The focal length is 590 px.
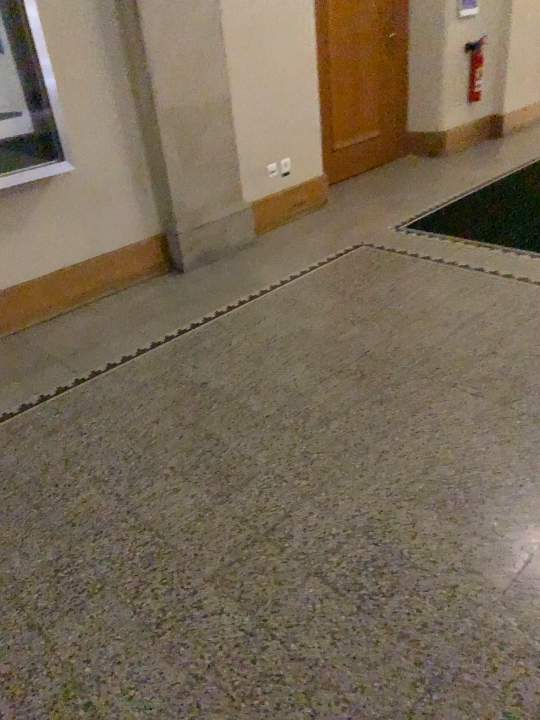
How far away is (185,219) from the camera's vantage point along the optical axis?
350 cm

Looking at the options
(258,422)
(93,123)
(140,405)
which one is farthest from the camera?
(93,123)

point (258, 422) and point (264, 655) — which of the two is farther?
point (258, 422)

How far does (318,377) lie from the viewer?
2420mm

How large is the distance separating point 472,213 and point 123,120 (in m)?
2.27

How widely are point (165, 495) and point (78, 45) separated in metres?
2.25

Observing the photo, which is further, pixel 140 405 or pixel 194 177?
pixel 194 177

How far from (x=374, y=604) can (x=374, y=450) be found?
0.60 m

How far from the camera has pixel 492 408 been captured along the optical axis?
213 cm

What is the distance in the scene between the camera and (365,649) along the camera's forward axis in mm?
1396

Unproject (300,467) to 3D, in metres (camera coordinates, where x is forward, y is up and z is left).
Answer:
(1.97, -0.38, -0.11)

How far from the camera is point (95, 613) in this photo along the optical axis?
5.09 feet

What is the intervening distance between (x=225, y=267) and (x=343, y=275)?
0.73 m

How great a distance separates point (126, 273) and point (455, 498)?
7.68 ft

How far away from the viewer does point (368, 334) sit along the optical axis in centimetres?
268

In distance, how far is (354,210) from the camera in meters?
4.22

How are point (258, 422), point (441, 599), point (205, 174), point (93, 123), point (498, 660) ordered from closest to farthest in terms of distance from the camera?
point (498, 660)
point (441, 599)
point (258, 422)
point (93, 123)
point (205, 174)

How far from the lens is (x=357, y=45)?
15.6ft

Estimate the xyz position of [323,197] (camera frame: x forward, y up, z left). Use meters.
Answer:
(4.51, 1.18, -0.41)

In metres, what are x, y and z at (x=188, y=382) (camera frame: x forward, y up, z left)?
(2.49, -0.13, 0.34)

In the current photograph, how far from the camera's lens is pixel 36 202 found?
2988 mm

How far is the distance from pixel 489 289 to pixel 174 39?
6.81 ft

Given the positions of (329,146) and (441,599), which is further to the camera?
(329,146)
